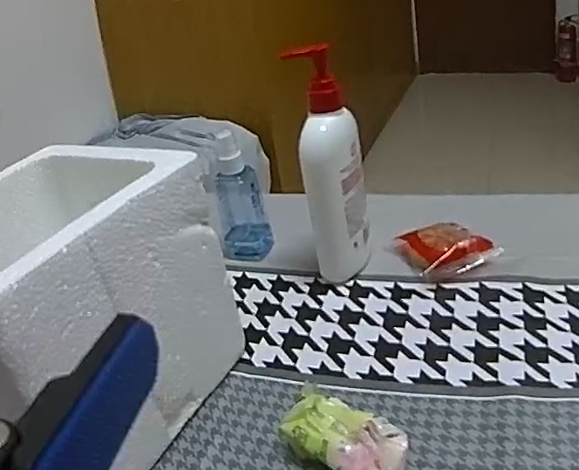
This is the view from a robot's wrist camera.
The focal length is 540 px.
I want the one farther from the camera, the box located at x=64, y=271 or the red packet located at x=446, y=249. red packet
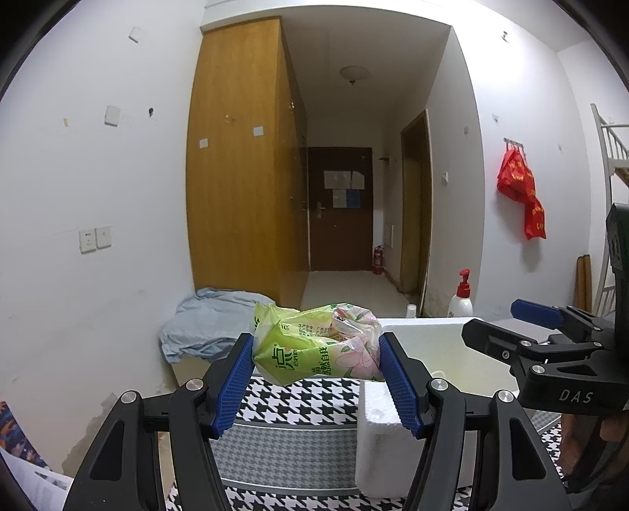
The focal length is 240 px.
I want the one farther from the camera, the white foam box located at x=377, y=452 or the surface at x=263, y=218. surface at x=263, y=218
